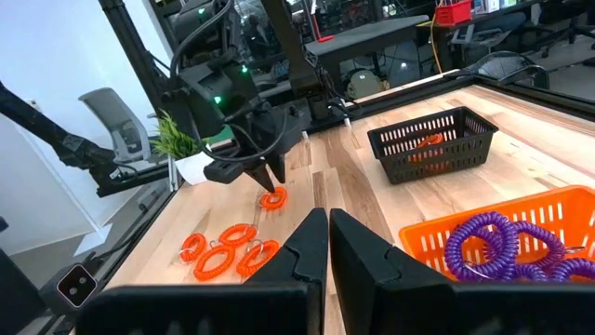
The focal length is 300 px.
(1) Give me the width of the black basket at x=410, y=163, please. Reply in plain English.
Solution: To fit around the black basket at x=410, y=163, the fingers should spread 15.1cm.
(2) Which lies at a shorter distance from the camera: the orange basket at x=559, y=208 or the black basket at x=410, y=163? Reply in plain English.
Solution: Of the orange basket at x=559, y=208 and the black basket at x=410, y=163, the shallower in depth is the orange basket.
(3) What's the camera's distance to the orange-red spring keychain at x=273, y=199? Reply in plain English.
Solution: Measured from the camera, the orange-red spring keychain at x=273, y=199 is 51.1cm away.
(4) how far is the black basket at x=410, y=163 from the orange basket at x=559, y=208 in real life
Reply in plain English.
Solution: The real-world distance between the orange basket at x=559, y=208 and the black basket at x=410, y=163 is approximately 18.1cm.
